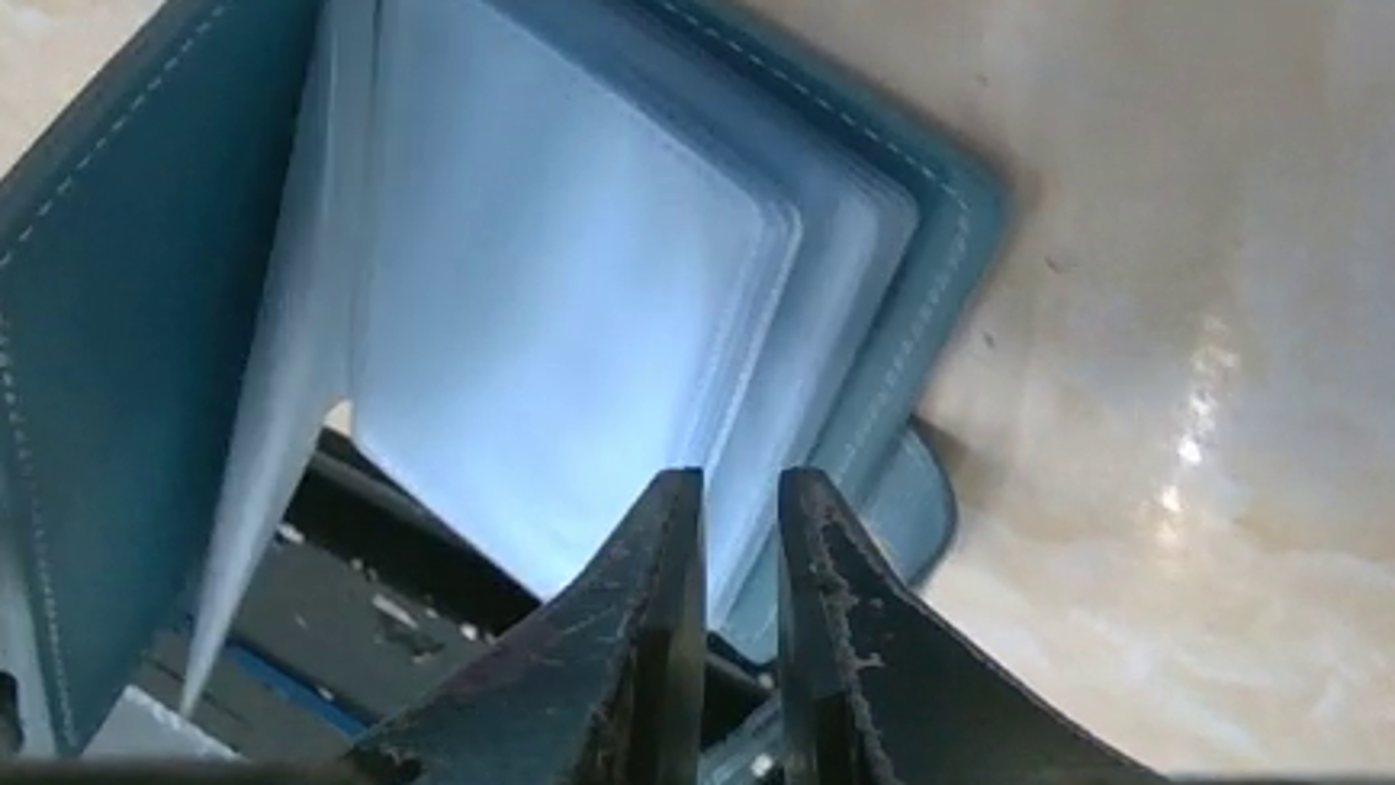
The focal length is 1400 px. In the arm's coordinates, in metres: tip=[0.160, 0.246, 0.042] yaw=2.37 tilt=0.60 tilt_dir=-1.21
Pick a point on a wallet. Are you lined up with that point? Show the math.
Wallet: pixel (461, 194)
Where the gripper would land if it went straight down: (811, 414)
Error right in the picture ≈ -0.047 m
Error up in the picture ≈ 0.016 m
Picture right, in the arm's axes = (cos(yaw), sin(yaw)) = (cos(2.37), sin(2.37)) = (-0.717, 0.697)
Picture up, in the arm's axes = (-sin(yaw), cos(yaw)) = (-0.697, -0.717)
Move = error right × picture right + error up × picture up = -0.047 × (-0.717, 0.697) + 0.016 × (-0.697, -0.717) = (0.023, -0.044) m
Target = tip + move = (0.160, 0.246) + (0.023, -0.044) = (0.183, 0.202) m
Distance to move = √(0.023² + (-0.044)²) = 0.050 m
Lined up (within 0.02 m)? 0.050 ≥ 0.02, so no
